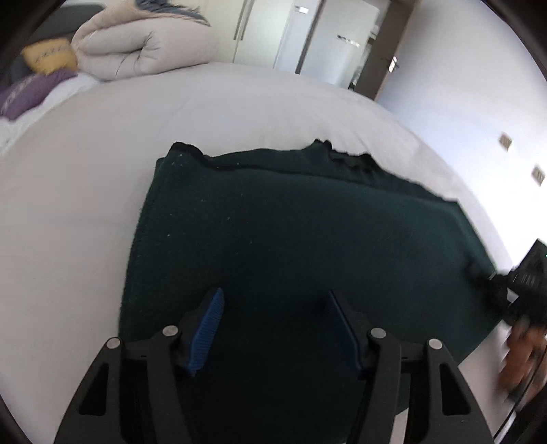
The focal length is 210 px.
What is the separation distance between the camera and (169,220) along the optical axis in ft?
0.42

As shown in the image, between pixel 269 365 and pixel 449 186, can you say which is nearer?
pixel 269 365

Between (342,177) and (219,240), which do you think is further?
(342,177)

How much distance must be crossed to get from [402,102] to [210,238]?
2243mm

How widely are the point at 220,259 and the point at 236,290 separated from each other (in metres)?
0.02

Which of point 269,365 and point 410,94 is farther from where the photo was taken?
point 410,94

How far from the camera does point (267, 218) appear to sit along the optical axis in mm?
149

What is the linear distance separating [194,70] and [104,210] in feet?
2.63

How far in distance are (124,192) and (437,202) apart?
432mm

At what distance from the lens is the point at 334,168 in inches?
10.13

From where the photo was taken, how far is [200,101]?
340mm

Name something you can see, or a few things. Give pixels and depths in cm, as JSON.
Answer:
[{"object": "white bed", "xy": [102, 164], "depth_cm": 17.3}]

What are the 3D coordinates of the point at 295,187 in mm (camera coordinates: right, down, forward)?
(19, -41, 175)

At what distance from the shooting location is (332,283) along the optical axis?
0.436 ft

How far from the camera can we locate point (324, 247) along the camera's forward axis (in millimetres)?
147

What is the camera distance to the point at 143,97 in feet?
1.08

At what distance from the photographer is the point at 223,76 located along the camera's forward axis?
1.840ft

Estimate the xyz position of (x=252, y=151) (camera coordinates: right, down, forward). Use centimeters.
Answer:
(-2.4, -9.4, 22.4)
